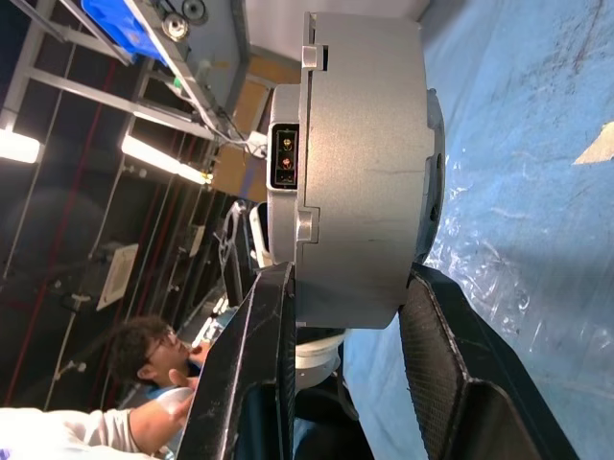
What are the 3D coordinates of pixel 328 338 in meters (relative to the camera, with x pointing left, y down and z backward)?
(-0.017, 0.071, -0.248)

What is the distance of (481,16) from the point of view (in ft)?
1.599

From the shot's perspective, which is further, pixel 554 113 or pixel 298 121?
pixel 554 113

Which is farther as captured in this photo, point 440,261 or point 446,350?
point 440,261

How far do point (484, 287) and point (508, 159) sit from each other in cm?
10.2

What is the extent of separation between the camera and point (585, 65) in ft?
0.790

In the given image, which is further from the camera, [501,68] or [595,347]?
[501,68]

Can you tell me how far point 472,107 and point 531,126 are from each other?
0.152 meters

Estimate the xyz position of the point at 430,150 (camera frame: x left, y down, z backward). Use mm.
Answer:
(-28, -17, -82)

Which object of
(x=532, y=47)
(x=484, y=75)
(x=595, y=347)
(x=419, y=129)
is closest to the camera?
(x=419, y=129)

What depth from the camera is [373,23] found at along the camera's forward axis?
9.3 centimetres

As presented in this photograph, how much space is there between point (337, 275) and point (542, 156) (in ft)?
0.755

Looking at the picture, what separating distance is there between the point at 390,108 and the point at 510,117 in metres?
0.277

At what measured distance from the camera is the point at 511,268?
0.243m

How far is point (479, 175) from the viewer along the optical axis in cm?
32.4

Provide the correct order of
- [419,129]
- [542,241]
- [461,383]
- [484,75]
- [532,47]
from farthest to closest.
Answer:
[484,75] → [532,47] → [542,241] → [419,129] → [461,383]

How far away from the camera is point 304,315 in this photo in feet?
0.322

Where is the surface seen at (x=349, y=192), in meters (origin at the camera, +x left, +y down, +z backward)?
(-0.010, -0.009, -0.083)

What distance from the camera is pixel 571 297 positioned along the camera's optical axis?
19.3 centimetres

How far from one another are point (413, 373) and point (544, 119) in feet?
0.833

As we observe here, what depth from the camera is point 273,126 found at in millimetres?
94

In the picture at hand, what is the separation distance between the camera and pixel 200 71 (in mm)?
802

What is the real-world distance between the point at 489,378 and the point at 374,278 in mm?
33
